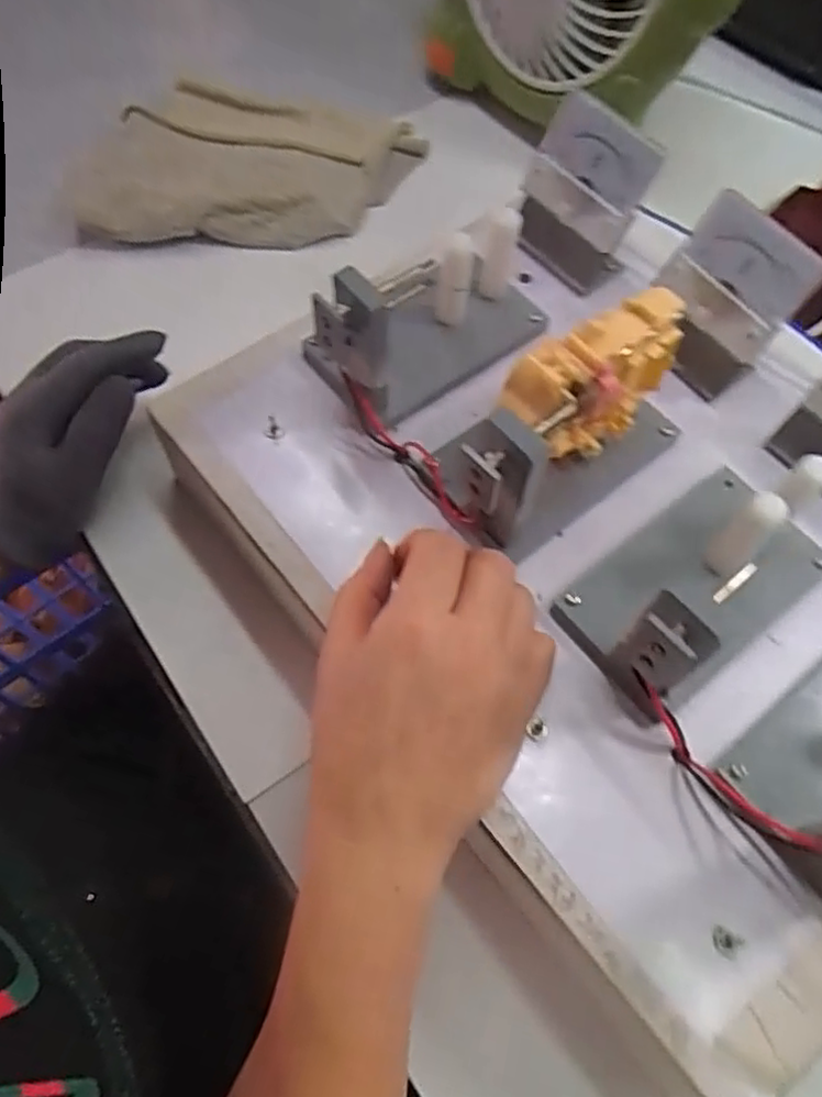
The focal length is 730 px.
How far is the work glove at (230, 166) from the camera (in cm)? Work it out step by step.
Edges: (84, 161), (410, 172)
Real size: about 24.3 cm
Size in the image = sqrt((410 - 84)^2 + (172 - 161)^2) = 326 px
Distance = focal length * real size / size in the image = 730 * 24.3 / 326 = 54.4 cm
